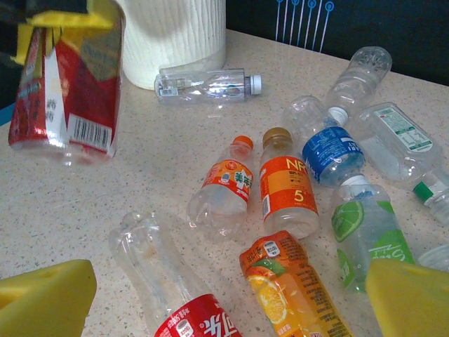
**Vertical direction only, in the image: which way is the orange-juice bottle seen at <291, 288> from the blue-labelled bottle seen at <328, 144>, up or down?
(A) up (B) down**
B

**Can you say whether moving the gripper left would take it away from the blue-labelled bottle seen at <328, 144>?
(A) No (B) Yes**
B

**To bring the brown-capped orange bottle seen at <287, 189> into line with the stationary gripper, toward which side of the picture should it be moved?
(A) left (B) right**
A

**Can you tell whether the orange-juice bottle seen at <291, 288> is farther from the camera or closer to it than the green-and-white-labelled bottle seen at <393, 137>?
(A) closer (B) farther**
A

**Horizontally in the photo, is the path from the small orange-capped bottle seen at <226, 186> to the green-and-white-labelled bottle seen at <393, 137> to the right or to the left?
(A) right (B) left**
A

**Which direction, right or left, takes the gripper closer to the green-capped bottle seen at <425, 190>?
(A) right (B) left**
A

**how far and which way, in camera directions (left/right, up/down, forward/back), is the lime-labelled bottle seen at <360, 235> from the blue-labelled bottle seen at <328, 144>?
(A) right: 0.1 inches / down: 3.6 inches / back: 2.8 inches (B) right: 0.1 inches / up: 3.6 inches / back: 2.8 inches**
A

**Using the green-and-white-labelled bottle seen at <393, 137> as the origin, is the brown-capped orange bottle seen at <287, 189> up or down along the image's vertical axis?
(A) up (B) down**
B

